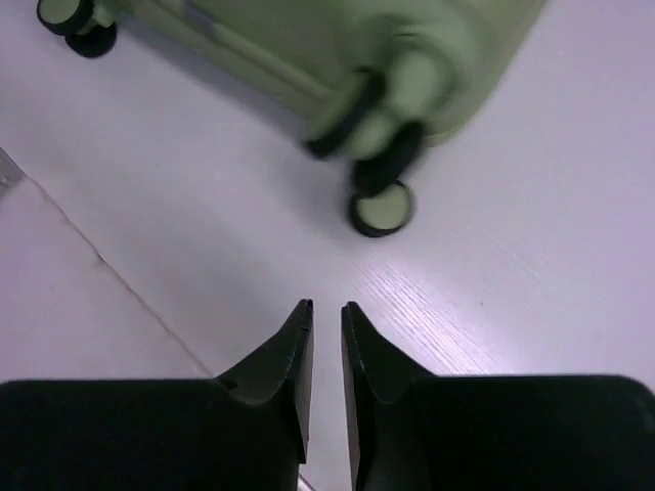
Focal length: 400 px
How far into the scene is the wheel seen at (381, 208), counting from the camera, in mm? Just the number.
387
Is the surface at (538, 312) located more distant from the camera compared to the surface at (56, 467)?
yes
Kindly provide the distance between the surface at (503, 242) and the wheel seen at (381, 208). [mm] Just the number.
126
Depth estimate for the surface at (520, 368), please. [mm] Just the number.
379
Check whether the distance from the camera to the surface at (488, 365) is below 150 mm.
no
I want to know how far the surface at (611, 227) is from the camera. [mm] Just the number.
392
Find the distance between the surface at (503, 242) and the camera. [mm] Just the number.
395
